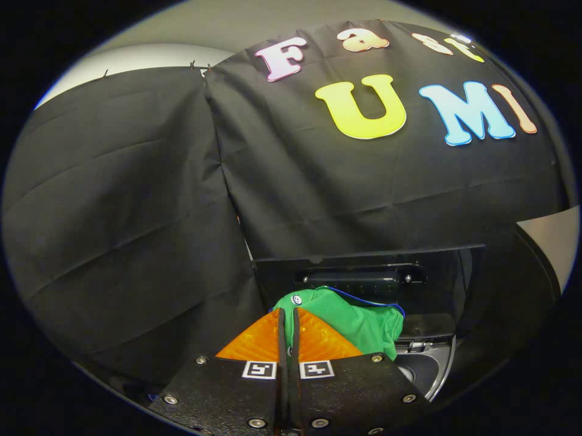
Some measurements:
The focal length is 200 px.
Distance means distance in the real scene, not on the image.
The Euclidean distance from the spot at <447, 234> to the spot at <141, 278> measures 1090mm.
Of the pair the spot at <141, 278> and the spot at <447, 234>, the one farther out is the spot at <447, 234>.
Between the spot at <158, 221> and the spot at <308, 106>, the one that comes first in depth is the spot at <158, 221>.
The distance from the spot at <273, 236> to the spot at <275, 107> is 608mm.
